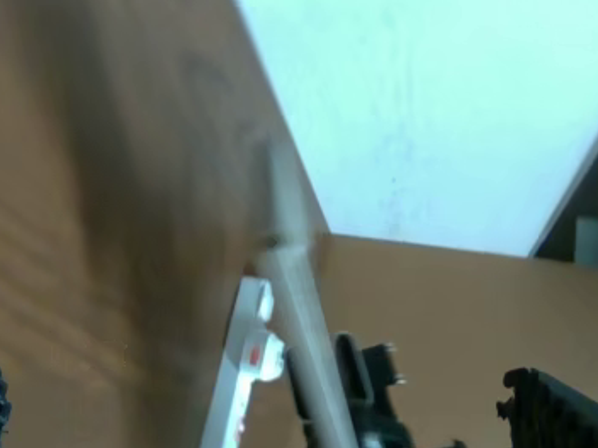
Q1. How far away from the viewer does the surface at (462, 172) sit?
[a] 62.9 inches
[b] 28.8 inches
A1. [b]

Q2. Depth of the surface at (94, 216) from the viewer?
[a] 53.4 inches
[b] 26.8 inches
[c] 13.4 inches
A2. [c]

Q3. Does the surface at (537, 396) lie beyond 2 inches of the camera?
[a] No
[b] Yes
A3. [b]

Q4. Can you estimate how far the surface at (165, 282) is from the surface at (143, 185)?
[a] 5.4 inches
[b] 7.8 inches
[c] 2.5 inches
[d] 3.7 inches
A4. [d]

